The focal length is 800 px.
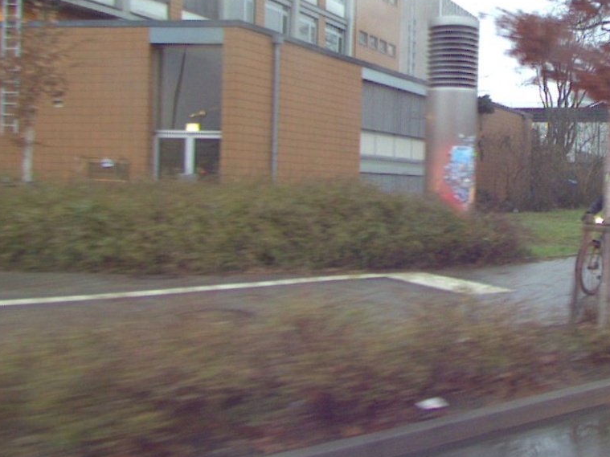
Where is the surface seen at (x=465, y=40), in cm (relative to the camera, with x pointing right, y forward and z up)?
(291, 1412, 329)

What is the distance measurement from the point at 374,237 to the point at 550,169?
24311 mm

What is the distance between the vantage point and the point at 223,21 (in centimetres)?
1974

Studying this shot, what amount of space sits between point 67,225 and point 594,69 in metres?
8.22

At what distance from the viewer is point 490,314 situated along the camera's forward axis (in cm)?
721

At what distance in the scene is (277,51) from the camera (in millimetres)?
20804

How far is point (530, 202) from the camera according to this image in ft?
112

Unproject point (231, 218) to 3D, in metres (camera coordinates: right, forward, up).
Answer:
(-1.06, 12.08, 0.14)

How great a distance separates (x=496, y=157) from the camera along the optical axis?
117 ft

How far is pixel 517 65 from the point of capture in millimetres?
7808

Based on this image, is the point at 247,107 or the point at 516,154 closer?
the point at 247,107

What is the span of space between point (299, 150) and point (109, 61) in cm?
534

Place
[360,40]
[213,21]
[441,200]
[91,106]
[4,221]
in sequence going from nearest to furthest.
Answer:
[4,221] → [441,200] → [213,21] → [91,106] → [360,40]

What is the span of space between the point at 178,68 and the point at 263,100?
2774 mm

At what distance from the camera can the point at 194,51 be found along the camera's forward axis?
72.1 feet

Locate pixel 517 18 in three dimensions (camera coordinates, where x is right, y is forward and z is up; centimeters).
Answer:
(192, 695, 183)

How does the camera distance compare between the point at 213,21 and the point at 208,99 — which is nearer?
the point at 213,21

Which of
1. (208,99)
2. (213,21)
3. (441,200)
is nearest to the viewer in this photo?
(441,200)

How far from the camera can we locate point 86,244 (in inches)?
476

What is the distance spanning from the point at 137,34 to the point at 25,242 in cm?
985

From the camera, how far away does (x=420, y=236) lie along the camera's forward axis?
12927mm

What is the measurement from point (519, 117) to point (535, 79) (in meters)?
32.1

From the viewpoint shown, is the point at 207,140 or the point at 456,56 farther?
the point at 207,140
